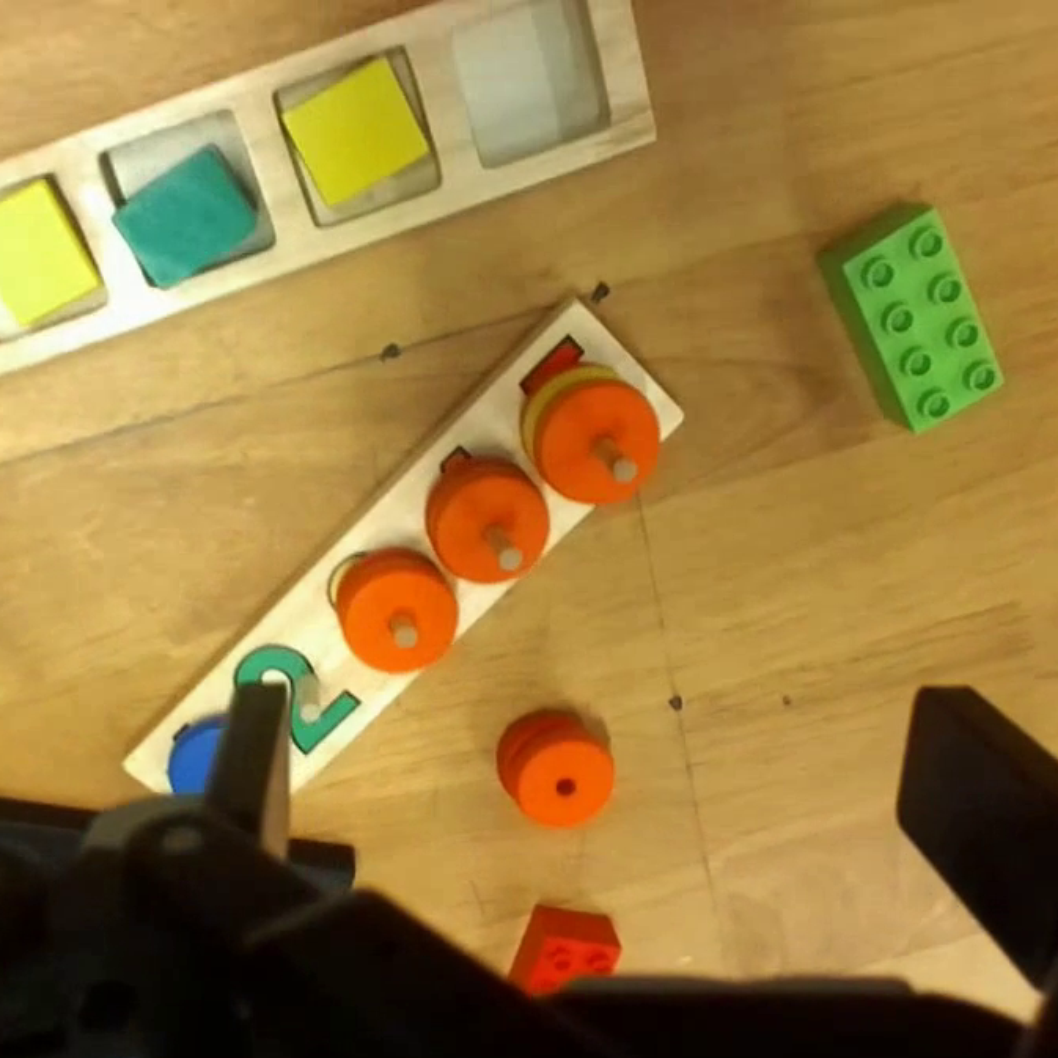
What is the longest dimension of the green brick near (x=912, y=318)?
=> ~3 inches
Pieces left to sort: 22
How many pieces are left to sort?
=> 22 pieces
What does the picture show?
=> A dark gripper is above a wooden surface holding a peg board with stacked discs, a tray of coloured blocks, and some toy bricks.
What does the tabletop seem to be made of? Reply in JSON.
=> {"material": "wood"}
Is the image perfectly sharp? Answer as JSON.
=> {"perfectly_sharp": false, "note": "slightly soft, with the gripper blurred"}
